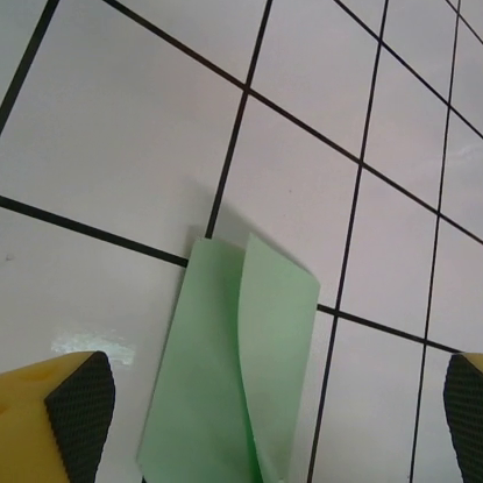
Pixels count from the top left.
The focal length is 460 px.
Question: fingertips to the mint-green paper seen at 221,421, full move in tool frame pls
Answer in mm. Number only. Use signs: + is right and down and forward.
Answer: (-26, 117, 81)

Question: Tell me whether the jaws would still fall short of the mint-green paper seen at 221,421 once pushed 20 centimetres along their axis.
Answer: No.

